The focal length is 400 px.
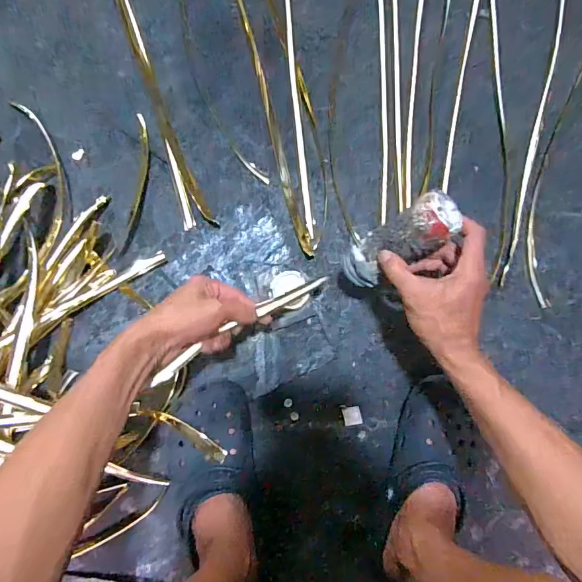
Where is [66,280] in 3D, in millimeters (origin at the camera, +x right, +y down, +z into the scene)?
(-272, -12, 487)

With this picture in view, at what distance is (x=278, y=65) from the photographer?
1.844ft

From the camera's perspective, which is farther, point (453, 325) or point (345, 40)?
point (345, 40)

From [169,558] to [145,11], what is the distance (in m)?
0.73

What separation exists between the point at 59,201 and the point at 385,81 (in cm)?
47.3

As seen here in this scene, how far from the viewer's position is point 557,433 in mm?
338

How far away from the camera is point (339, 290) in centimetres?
55.3

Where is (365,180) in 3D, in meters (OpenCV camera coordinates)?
(0.107, -0.160, 0.580)

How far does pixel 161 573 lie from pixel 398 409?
36.6 centimetres

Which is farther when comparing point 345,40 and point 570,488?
point 345,40

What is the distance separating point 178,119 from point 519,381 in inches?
23.85

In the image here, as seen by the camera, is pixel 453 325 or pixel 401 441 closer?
pixel 453 325

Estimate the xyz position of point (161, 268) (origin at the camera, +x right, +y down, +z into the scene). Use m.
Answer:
(-0.170, -0.029, 0.525)

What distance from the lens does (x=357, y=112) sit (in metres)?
0.59

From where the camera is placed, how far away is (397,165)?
566 mm

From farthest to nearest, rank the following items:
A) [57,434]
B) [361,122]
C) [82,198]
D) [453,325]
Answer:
[361,122]
[82,198]
[453,325]
[57,434]

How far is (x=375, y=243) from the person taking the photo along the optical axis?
0.43m

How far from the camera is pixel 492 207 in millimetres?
559

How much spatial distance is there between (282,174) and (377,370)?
0.30 m

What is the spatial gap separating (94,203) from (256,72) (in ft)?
0.95

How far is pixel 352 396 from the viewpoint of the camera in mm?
549

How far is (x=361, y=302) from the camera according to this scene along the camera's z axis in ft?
1.82

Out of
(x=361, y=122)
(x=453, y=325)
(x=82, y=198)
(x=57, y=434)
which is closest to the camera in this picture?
(x=57, y=434)
